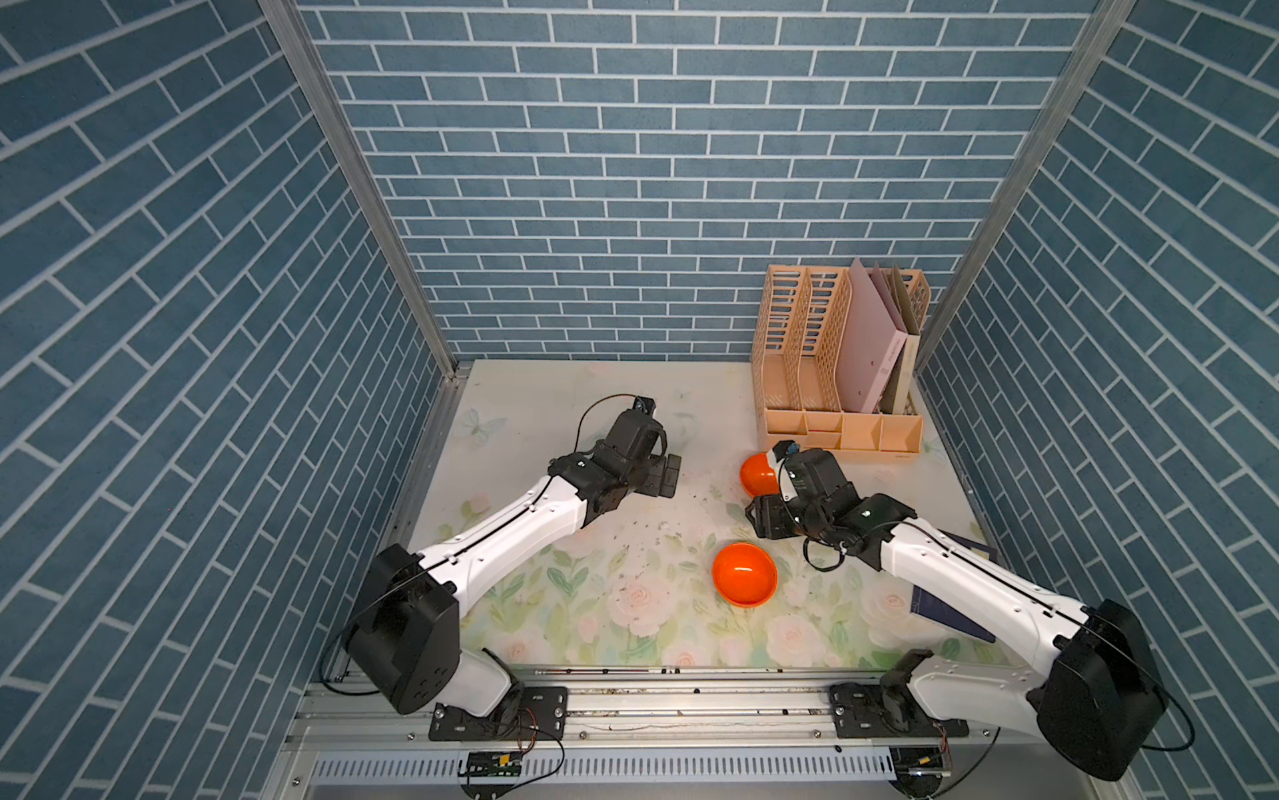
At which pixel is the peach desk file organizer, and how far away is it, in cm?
(919, 289), 104.5 cm
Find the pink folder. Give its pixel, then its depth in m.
(876, 340), 0.895 m
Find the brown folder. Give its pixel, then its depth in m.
(896, 399), 0.988 m
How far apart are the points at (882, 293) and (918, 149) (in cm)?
25.3
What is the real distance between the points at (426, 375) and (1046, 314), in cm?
128.9
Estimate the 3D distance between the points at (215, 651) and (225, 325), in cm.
41.1
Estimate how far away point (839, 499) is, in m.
0.64
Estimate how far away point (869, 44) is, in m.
0.75
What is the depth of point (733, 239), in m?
1.00
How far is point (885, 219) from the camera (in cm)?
97.5
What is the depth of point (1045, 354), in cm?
85.7
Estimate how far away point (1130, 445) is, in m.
0.70
